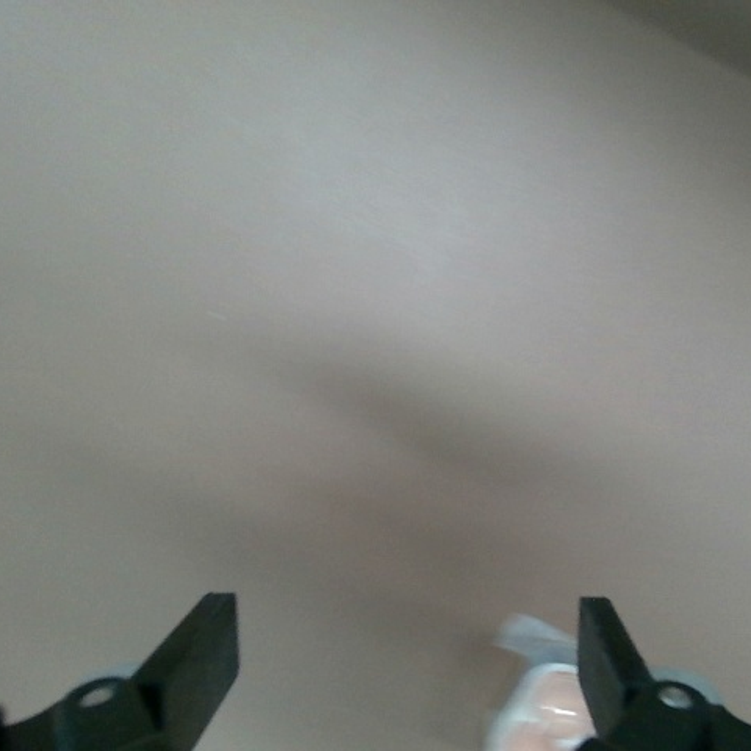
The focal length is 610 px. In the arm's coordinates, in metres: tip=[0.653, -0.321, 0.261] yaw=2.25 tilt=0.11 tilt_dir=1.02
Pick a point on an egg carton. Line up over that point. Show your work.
Egg carton: at (545, 712)
Spot straight below the gripper: (418, 395)
Offset right in the image ≈ 0.084 m
Offset up in the image ≈ -0.222 m
Image right, in the arm's axes = (cos(yaw), sin(yaw)) = (cos(2.25), sin(2.25)) = (-0.628, 0.778)
Image up, in the arm's axes = (-sin(yaw), cos(yaw)) = (-0.778, -0.628)
Move = offset right × image right + offset up × image up = 0.084 × (-0.628, 0.778) + (-0.222) × (-0.778, -0.628) = (0.120, 0.205) m
Goal = tip + move = (0.653, -0.321) + (0.120, 0.205) = (0.773, -0.116) m
Distance to move = √(0.120² + 0.205²) = 0.238 m
Lined up to begin with (within 0.02 m)? 0.238 ≥ 0.02, so no
